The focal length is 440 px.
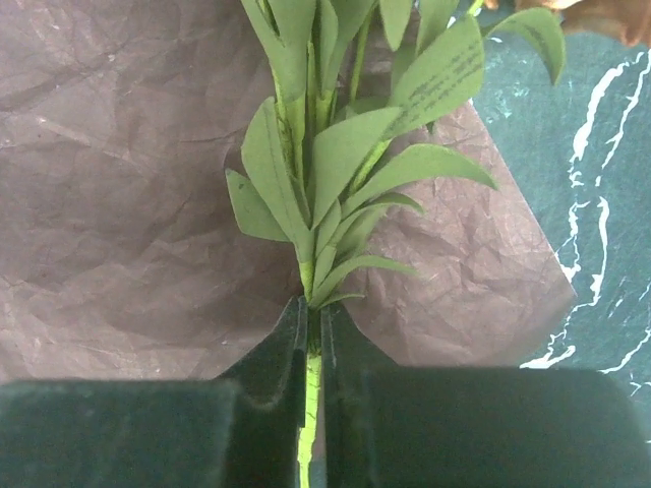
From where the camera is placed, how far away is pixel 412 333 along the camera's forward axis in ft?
0.52

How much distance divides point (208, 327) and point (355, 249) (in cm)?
6.1

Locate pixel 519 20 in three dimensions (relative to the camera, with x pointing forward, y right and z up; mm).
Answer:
(104, 46, 52)

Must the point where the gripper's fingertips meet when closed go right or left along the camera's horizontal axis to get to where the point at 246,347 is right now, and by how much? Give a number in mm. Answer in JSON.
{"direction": "left", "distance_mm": 19}

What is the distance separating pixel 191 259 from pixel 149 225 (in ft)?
0.06

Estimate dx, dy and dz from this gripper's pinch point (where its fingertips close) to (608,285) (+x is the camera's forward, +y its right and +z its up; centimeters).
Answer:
(0.9, 11.1, 0.4)

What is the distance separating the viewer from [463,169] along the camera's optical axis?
109mm

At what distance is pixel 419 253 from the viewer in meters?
0.14

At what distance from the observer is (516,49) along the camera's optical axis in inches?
4.59

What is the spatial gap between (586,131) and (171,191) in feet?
0.40

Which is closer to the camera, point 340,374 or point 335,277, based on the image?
point 340,374

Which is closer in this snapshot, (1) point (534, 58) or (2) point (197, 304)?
(1) point (534, 58)

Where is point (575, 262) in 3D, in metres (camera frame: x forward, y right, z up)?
(0.152, 0.086, -0.007)

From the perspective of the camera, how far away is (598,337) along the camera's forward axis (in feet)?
0.56

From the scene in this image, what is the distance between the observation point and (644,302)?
0.538 ft

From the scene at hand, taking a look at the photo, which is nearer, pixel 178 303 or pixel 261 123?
pixel 261 123

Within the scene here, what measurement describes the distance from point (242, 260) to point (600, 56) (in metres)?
0.12

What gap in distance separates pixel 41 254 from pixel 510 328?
160mm

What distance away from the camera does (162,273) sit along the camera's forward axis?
14.0cm

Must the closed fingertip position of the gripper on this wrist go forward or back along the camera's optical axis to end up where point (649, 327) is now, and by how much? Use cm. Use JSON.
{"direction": "forward", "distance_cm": 2.2}

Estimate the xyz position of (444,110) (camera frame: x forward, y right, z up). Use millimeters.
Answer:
(94, 25, 29)

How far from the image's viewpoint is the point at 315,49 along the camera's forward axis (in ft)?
0.34

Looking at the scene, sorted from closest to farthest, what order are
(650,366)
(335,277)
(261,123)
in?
(261,123), (335,277), (650,366)

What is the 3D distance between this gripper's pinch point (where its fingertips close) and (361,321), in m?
0.02

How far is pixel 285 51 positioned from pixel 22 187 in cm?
8.4

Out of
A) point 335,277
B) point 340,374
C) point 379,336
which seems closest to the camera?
point 340,374

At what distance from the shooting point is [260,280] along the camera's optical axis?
0.14 meters
